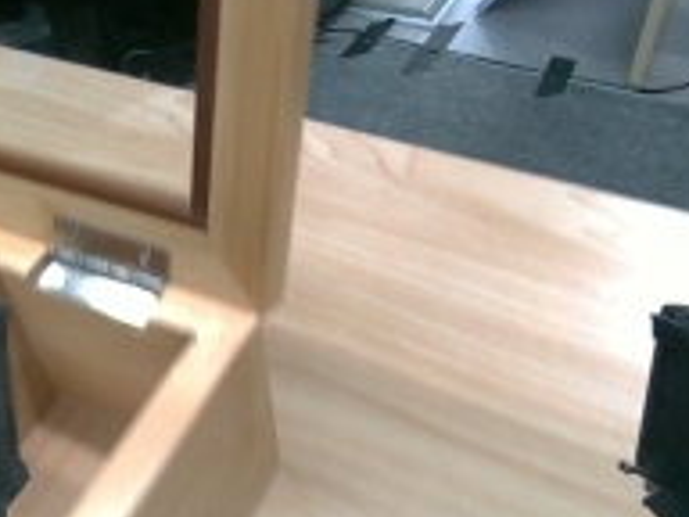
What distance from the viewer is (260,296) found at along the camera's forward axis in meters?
0.196

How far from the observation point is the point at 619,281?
29.9 cm

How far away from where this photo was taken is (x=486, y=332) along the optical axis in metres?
0.282

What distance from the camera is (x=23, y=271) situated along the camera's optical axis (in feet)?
0.683

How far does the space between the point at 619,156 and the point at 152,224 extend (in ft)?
4.286

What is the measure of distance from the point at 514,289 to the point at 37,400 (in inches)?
6.89

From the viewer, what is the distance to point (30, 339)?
0.230m

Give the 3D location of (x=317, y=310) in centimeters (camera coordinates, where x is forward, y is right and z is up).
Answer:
(29.1, -1.1, -2.0)

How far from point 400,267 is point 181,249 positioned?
0.411ft

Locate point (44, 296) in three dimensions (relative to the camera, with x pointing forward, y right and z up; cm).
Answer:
(20.7, -8.2, -1.0)

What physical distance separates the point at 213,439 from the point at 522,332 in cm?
13.4

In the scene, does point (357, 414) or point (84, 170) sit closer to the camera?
point (84, 170)

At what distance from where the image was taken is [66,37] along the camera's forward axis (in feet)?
4.566

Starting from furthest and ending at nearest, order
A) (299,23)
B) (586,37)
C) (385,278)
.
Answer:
(586,37) > (385,278) > (299,23)

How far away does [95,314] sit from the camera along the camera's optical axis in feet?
0.661

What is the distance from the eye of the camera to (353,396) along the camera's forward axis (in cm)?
26.4

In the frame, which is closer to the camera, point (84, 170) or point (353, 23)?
point (84, 170)

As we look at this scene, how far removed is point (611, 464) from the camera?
0.245 m

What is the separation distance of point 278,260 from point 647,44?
146.9cm

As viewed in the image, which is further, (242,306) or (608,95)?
(608,95)

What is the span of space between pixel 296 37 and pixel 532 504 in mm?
153

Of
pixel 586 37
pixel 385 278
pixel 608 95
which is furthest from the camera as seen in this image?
pixel 586 37

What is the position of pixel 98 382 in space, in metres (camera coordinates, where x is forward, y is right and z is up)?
(0.236, -0.077, -0.039)
